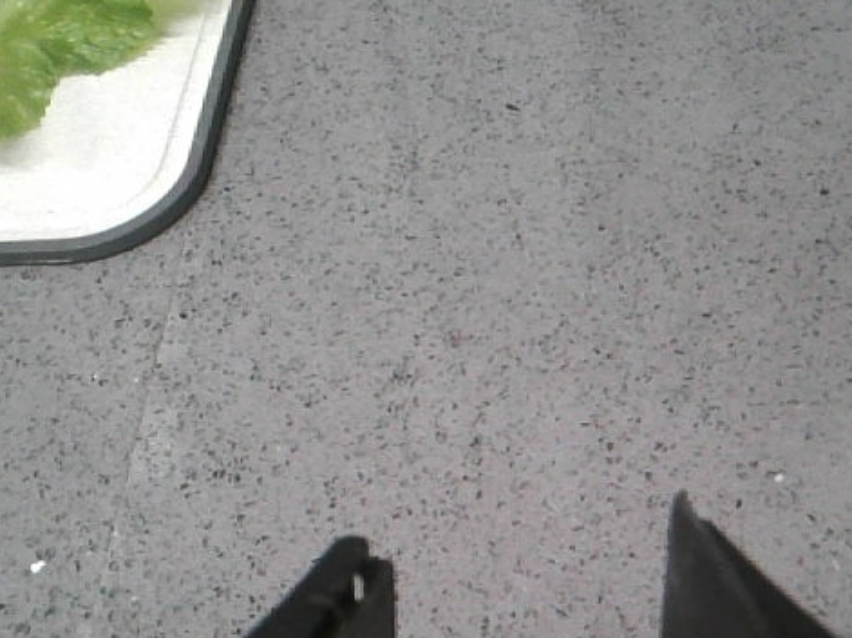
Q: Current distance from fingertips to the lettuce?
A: 14.7 inches
